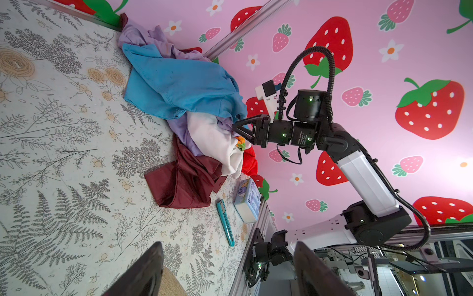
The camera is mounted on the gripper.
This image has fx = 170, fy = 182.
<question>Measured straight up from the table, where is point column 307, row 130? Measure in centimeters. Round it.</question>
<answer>About 32 centimetres</answer>
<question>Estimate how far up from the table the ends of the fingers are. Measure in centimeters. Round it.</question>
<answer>About 27 centimetres</answer>
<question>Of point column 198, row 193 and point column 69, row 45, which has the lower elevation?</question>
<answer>Point column 69, row 45</answer>
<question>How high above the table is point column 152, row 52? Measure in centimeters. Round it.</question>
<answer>About 5 centimetres</answer>
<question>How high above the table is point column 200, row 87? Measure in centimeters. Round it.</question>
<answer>About 13 centimetres</answer>
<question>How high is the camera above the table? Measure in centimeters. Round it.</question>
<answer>About 33 centimetres</answer>
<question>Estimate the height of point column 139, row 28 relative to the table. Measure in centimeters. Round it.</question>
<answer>About 3 centimetres</answer>
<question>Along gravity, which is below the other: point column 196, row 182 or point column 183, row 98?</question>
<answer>Point column 196, row 182</answer>
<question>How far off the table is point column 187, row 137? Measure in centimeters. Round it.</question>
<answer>About 4 centimetres</answer>
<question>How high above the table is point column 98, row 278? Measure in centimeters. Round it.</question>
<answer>About 0 centimetres</answer>
